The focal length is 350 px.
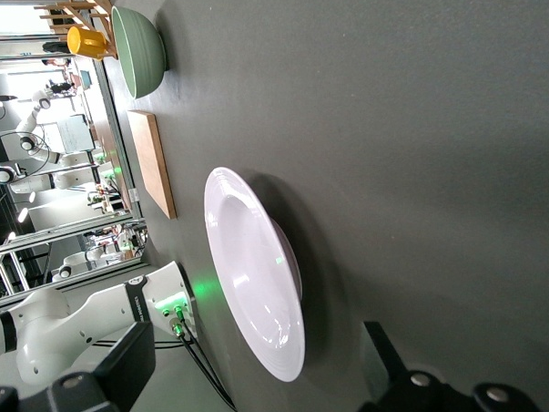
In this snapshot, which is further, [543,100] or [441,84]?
[441,84]

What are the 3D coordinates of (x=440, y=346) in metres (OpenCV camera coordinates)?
(0.091, 0.077, 0.190)

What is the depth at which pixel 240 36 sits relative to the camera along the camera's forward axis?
30.5 centimetres

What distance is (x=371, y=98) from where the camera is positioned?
7.50 inches

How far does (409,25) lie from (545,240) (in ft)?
0.351

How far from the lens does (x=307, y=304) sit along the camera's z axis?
321 millimetres

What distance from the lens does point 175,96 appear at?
0.541 m

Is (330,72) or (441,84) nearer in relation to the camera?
(441,84)

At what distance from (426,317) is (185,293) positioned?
79.1 cm

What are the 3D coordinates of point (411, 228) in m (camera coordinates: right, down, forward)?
(0.074, 0.012, 0.188)

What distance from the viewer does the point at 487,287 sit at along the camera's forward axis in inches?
6.18

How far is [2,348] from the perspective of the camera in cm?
78.2

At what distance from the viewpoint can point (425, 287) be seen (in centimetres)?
19.0

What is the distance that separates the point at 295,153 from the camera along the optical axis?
10.83 inches

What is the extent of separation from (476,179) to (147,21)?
51.8 cm

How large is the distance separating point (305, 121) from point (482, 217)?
0.450 ft

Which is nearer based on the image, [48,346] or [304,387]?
[304,387]
